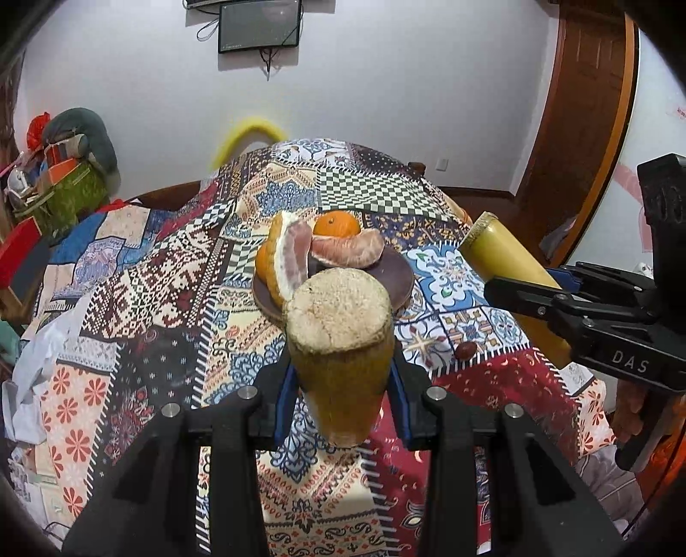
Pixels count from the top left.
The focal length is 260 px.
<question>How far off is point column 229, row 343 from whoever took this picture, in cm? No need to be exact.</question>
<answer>The camera is 24cm from point column 229, row 343.</answer>
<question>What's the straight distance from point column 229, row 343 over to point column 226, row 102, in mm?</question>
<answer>About 1351mm, straight-line.</answer>
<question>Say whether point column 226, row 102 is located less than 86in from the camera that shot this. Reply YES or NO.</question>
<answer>YES.</answer>
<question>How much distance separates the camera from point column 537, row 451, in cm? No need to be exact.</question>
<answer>About 5cm.</answer>
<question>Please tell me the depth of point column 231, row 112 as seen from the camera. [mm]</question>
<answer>It's about 1095mm away.</answer>
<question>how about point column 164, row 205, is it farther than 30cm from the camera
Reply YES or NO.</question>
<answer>YES.</answer>
